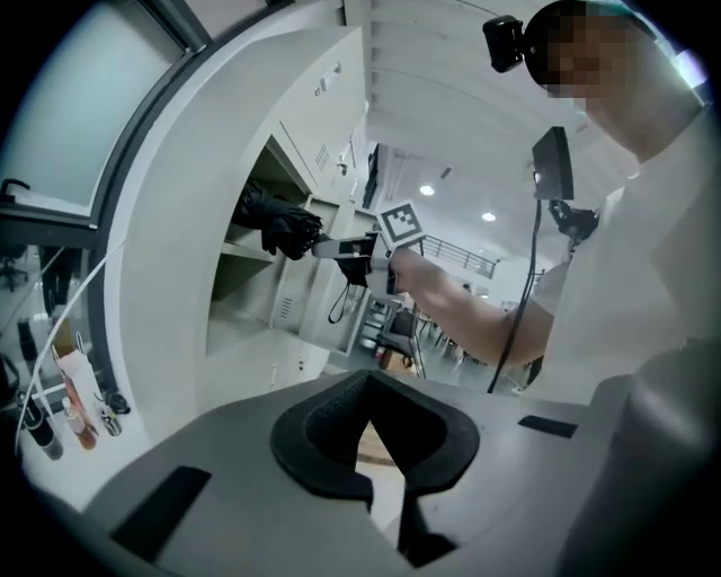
- Which one is more distant from the lens: the point at (222,194) or the umbrella @ (277,220)?
A. the point at (222,194)
B. the umbrella @ (277,220)
- B. the umbrella @ (277,220)
- Could you estimate how far the point at (352,227) is from the camera?
A. 22 cm
B. 47 cm
- B. 47 cm
- Along the viewing direction, how far away is the point at (309,360)?
A. 219 cm
B. 108 cm
- B. 108 cm
